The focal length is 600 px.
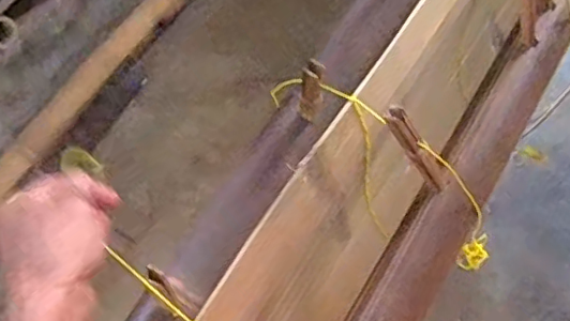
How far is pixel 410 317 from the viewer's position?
413 mm

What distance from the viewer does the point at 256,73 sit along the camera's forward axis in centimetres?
160.4

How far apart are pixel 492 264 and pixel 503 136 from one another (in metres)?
0.835

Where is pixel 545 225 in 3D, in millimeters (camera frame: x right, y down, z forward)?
(578, 144, 1261)

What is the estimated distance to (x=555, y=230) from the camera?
1.255 metres

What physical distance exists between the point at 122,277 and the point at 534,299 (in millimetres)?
846

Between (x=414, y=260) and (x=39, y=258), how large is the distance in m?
0.240

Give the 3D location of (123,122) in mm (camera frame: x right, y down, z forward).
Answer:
(-370, -82, 1499)

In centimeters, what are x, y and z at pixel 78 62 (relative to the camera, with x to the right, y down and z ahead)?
(-49.0, -23.0, 156.9)

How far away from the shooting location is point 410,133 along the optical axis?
1.340 ft

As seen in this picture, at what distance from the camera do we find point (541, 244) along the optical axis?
1240mm

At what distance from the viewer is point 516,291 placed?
3.905ft

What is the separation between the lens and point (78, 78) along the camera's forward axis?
155.8cm

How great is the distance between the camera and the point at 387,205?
23.39 inches

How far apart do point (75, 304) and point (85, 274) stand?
0.020 m

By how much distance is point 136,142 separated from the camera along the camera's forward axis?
1493mm
